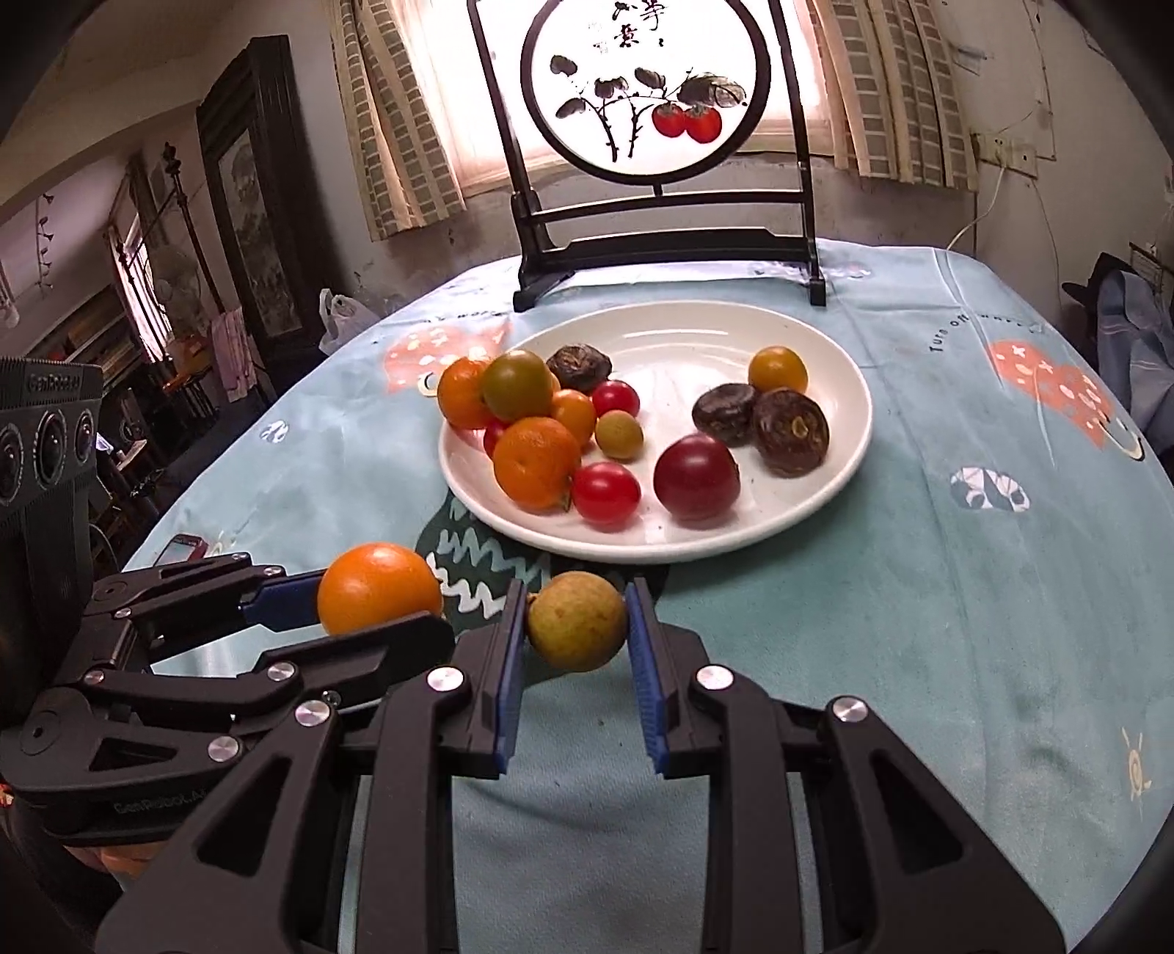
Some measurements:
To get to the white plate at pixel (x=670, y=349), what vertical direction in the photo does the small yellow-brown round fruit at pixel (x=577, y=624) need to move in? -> Up
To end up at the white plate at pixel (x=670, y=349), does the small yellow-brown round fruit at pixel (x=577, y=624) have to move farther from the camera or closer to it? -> Farther
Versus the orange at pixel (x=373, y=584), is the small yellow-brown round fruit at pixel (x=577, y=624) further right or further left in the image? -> Right
